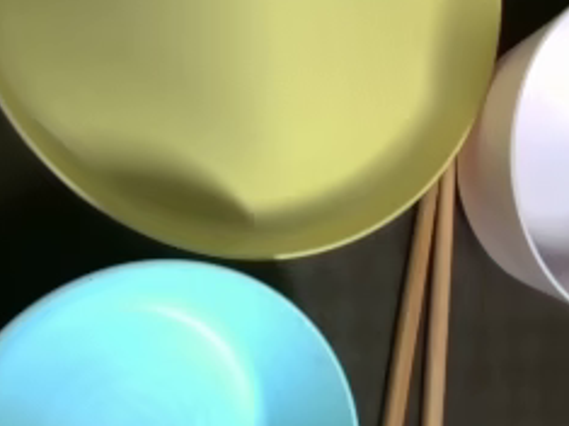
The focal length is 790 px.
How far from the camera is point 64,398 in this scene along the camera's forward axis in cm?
23.7

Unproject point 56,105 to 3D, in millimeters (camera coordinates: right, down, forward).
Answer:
(-69, -32, 236)

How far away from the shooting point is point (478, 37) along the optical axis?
287 mm

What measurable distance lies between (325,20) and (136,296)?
11.8 centimetres

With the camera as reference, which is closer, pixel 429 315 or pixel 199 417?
pixel 199 417

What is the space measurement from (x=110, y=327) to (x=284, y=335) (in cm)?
5.4

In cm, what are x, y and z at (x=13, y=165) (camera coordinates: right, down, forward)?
(-8.2, -1.4, 23.5)

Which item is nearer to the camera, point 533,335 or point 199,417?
point 199,417

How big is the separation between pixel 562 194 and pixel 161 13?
177 millimetres

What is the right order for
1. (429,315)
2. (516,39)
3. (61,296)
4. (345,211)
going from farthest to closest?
(516,39), (429,315), (345,211), (61,296)

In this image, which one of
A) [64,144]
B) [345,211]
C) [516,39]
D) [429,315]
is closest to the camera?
[64,144]

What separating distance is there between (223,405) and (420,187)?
9.8cm

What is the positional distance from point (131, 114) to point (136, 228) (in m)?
0.042

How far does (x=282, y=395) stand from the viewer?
246mm

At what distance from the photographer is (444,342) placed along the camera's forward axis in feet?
0.972

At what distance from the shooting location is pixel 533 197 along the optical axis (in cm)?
31.7

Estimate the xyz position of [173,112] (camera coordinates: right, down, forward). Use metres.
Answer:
(-0.036, -0.032, 0.255)

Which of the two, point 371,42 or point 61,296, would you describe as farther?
point 371,42

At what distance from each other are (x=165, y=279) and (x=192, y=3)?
9.6 cm

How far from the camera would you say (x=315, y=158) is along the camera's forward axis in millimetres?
276

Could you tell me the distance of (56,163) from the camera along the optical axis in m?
0.222

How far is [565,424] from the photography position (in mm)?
327

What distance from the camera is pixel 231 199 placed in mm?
262
